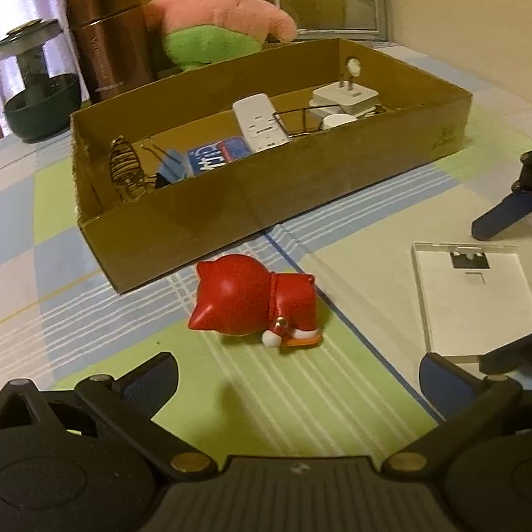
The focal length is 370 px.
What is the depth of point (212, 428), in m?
0.173
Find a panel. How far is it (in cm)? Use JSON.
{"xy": [474, 298], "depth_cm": 22.1}
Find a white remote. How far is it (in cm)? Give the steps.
Pixel: (259, 122)
Edge pixels: (240, 130), (277, 115)
Size in the image = sqrt((277 - 240)^2 + (130 - 115)^2) = 40 px
True size: about 3.8 cm
Depth = focal length * true size / size in the image = 370 * 3.8 / 40 = 35.1 cm
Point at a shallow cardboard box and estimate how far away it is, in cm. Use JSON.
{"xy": [269, 184], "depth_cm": 23.8}
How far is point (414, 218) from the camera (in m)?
0.273
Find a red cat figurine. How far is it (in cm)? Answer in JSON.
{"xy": [254, 308], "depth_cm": 18.9}
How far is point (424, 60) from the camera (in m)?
0.533
